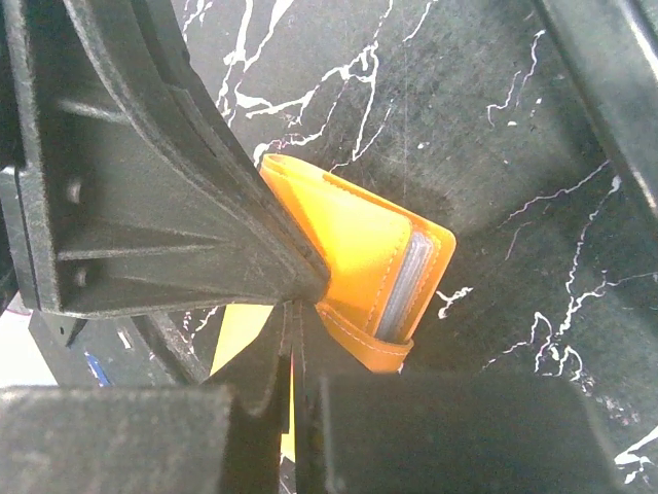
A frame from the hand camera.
the card holder at (357,242) distance from lens: 14.2 cm
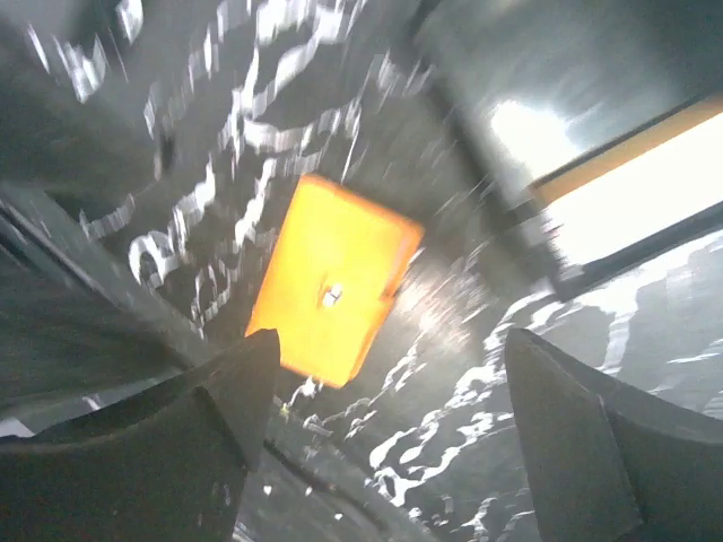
the blurred pale panel at (659,186) distance from lens: 22.1 cm
